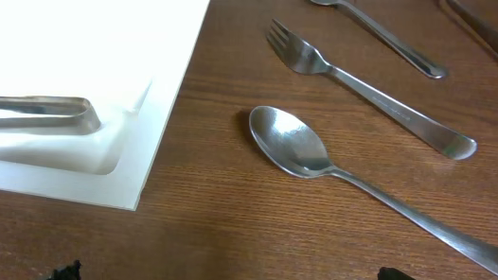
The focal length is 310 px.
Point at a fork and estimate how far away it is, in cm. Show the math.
Position in the image: (302, 58)
Opposite edges: (267, 34), (468, 156)
Size in the image = √((468 - 267)² + (156 - 34)²) = 235 px
Actual size ≈ 19.6 cm
Distance from the camera = focal length · actual size / size in the image = 310 · 19.6 / 235 = 25.9 cm
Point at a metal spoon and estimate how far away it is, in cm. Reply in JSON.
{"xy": [433, 70], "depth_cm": 26.4}
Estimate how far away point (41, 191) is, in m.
0.17
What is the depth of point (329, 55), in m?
0.28
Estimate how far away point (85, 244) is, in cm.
19.4
